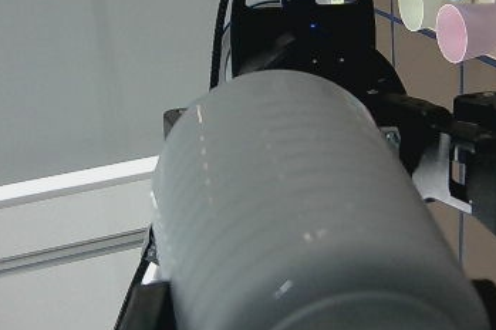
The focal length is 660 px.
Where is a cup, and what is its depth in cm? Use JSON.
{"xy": [471, 30], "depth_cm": 82.5}
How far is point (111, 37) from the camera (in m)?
2.309
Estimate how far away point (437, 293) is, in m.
0.111
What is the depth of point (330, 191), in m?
0.123
